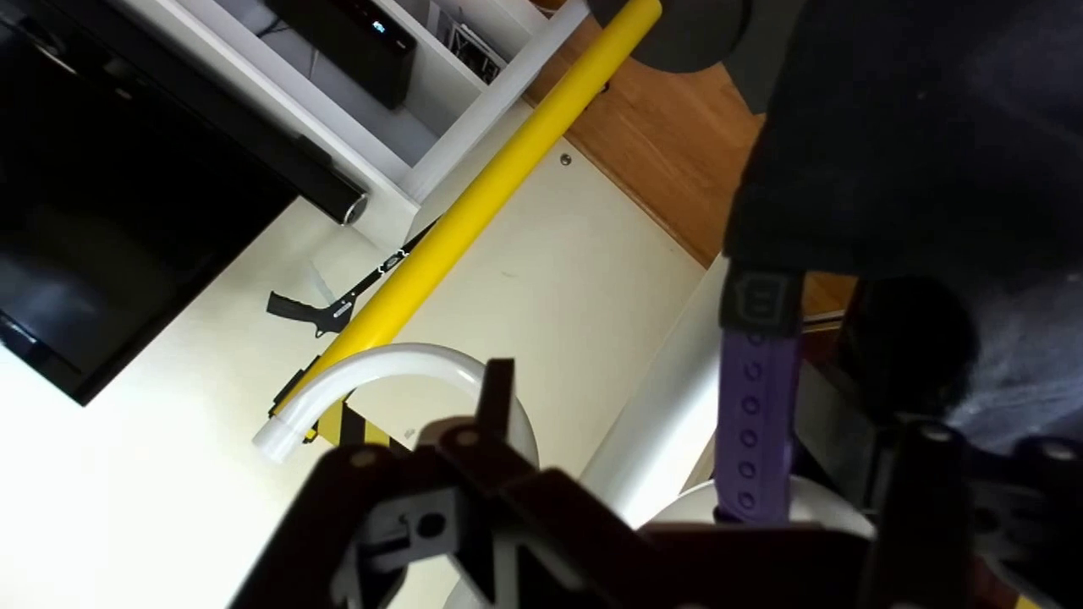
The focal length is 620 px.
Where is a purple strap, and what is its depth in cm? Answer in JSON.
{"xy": [761, 358], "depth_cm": 15.7}
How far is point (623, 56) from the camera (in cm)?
117.2
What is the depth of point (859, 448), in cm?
13.3
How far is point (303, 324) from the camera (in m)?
1.43
